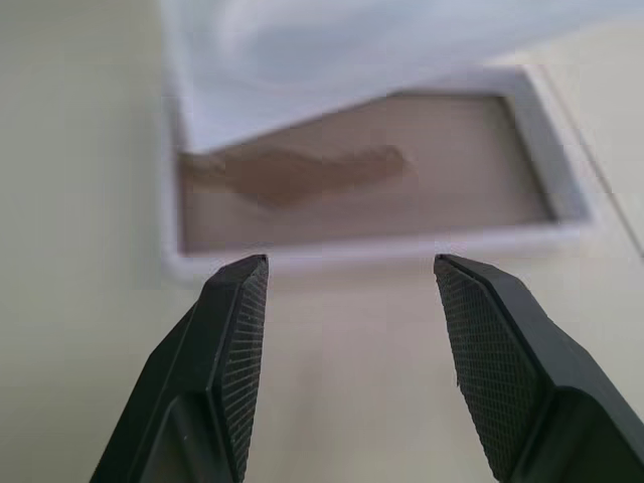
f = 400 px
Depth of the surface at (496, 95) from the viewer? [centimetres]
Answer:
22.7 centimeters
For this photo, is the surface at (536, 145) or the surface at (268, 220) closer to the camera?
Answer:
the surface at (268, 220)
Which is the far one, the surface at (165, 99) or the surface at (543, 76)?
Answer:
the surface at (543, 76)
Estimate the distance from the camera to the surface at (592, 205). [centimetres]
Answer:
20.7 centimeters
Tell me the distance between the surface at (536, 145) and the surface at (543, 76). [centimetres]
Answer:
5.5 centimeters
